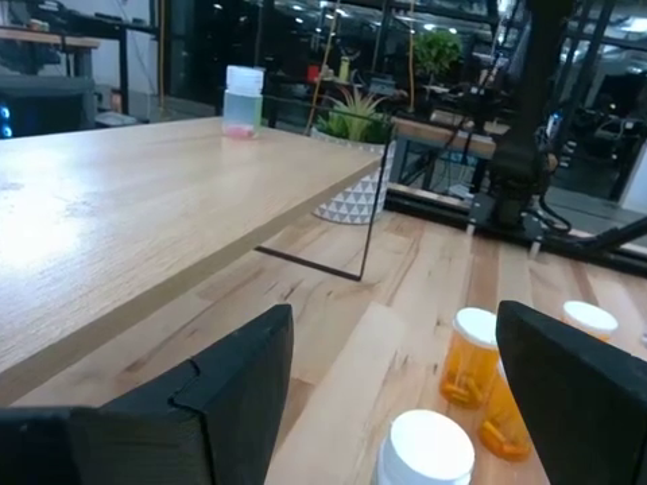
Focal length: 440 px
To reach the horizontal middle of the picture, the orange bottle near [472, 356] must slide left.
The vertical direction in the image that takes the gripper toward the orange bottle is down.
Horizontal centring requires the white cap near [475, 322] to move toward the left.
